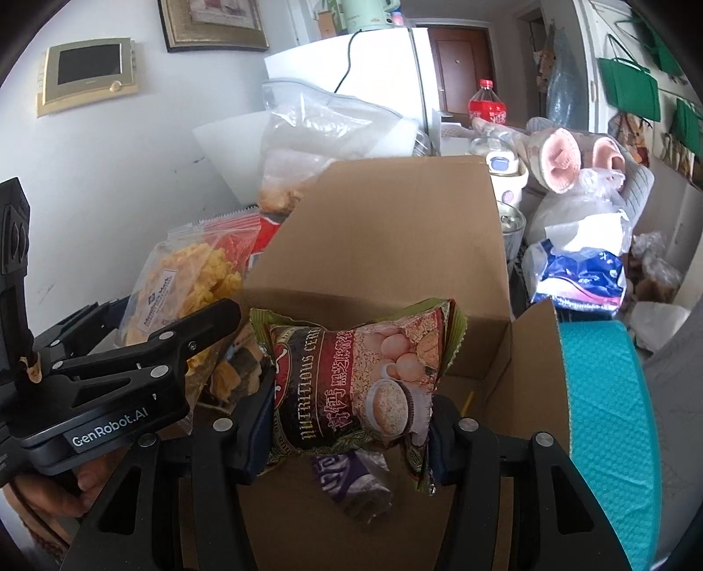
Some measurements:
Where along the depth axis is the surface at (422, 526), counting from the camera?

14.2 centimeters.

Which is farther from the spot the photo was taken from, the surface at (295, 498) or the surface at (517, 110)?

The surface at (517, 110).

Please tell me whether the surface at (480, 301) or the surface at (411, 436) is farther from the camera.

The surface at (480, 301).

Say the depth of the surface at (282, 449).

8.5 centimeters.

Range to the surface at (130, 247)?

38.9 centimeters.

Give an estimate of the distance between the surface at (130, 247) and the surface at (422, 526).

59.3 centimeters.

